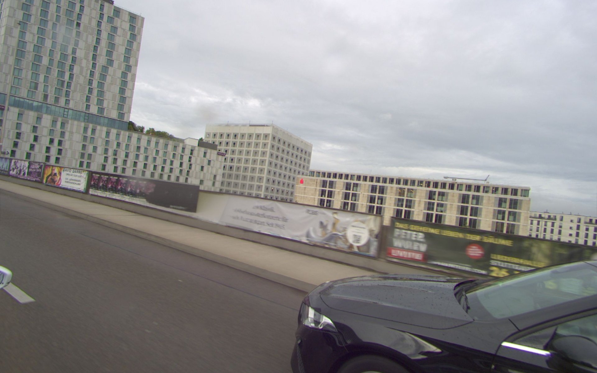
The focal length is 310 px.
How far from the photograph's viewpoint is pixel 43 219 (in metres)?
8.02

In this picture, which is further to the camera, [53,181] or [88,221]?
[53,181]

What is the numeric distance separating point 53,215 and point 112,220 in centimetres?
200

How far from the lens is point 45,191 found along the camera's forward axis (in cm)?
1397

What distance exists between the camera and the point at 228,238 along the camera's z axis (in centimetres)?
812

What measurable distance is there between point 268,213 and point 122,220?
4.35m

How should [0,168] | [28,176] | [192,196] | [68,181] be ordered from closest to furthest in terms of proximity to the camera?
[192,196] → [68,181] → [28,176] → [0,168]

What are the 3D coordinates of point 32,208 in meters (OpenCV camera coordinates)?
(-8.41, 0.42, 9.65)

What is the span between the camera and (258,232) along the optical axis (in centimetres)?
821

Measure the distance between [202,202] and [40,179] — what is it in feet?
34.8

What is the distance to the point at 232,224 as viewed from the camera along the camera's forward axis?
8670 mm

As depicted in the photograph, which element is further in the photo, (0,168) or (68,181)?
(0,168)

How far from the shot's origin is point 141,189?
10670 mm

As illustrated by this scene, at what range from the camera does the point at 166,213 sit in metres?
10.0

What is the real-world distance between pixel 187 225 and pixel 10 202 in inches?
248

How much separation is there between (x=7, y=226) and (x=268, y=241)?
573 centimetres

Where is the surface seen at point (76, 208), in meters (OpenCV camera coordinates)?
(-7.18, 0.42, 9.84)

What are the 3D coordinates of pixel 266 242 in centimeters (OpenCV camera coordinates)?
(-86, 120, 800)

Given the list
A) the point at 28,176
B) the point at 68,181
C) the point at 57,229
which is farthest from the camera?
the point at 28,176

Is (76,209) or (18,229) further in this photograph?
(76,209)

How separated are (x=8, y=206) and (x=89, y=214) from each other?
2666 millimetres

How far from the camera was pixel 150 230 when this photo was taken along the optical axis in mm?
7959

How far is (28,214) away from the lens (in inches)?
336
